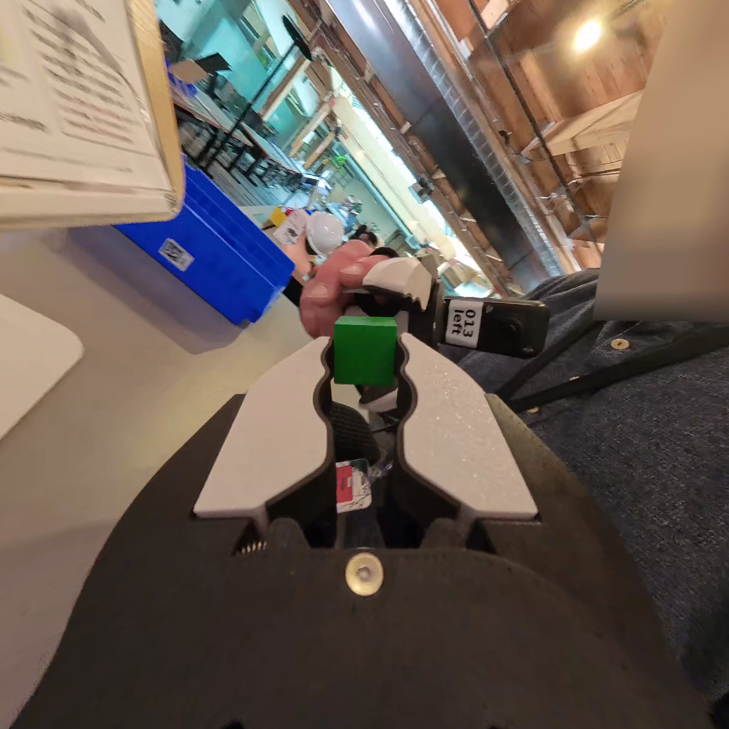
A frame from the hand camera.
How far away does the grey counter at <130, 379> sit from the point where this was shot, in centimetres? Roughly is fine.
31 centimetres
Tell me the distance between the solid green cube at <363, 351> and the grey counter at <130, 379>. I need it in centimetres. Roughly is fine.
30 centimetres
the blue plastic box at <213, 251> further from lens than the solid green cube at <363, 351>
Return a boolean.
True
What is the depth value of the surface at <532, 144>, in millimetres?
3395 millimetres
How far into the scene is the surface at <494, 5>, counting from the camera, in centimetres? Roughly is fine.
243 centimetres
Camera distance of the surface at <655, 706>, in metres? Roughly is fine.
0.04 metres
